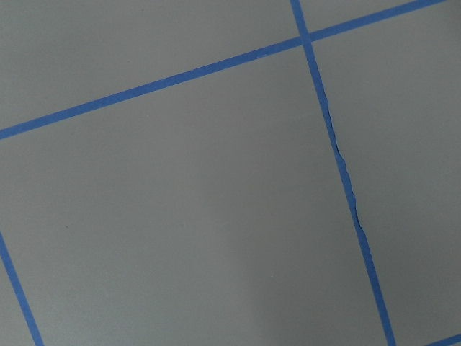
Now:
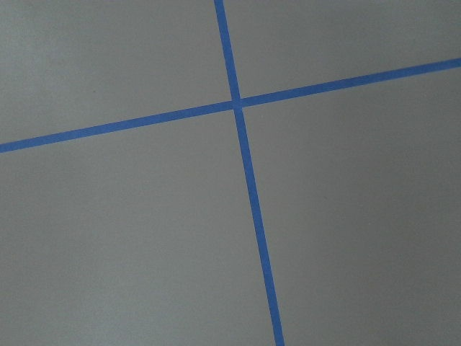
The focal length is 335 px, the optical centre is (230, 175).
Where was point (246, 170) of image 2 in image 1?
out of view
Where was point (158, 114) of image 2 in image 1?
out of view
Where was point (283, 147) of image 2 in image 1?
[20, 182]
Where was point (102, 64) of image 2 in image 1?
out of view
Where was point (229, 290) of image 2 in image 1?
out of view
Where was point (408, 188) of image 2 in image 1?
[147, 206]
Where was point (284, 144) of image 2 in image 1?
[21, 179]
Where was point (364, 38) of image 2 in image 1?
[82, 65]
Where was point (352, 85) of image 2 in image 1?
[78, 113]
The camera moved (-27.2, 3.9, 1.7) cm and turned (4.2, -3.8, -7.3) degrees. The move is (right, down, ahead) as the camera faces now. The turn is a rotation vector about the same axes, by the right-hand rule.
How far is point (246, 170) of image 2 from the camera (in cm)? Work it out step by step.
In image 1: out of view, so can't triangulate
Depth ~ 37.8 cm
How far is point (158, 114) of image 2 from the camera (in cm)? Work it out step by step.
In image 1: out of view, so can't triangulate
Depth ~ 38.1 cm
